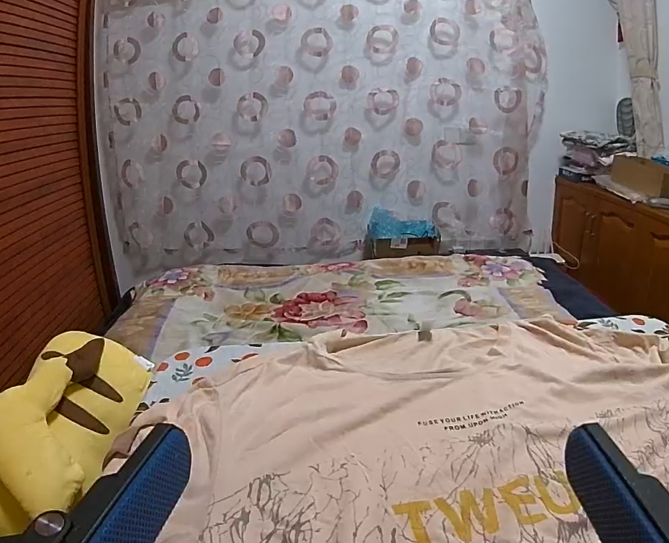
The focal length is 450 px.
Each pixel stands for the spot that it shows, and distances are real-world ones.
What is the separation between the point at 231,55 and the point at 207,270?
1113mm

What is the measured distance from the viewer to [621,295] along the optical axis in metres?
1.713

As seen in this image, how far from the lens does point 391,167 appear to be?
2.172 metres

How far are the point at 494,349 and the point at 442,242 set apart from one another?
1838 mm

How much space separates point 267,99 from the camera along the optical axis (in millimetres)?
2024

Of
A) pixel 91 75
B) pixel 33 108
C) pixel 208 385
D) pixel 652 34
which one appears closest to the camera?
pixel 208 385

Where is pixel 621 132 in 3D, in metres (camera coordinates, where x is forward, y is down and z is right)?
(2.050, -0.817, 1.574)

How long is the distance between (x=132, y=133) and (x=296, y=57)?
2.882ft

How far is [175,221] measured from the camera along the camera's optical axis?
216.7cm

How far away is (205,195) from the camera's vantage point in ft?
7.028

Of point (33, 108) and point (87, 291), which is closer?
point (33, 108)

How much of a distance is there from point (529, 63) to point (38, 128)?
2174 millimetres

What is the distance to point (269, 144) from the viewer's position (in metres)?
2.094

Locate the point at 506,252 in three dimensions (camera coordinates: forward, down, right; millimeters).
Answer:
(2156, -102, 867)

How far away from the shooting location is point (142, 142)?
2.028 meters

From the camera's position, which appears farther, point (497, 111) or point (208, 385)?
point (497, 111)

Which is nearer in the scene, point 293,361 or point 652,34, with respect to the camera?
point 293,361

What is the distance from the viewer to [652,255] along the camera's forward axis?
1478 millimetres

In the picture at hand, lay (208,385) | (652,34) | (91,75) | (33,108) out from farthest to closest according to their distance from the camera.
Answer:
(652,34), (91,75), (33,108), (208,385)

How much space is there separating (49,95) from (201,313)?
75.1cm

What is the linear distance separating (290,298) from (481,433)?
103.0 cm

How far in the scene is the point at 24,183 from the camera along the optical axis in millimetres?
849

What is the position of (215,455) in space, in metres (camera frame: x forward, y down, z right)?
(0.348, 0.153, -0.104)
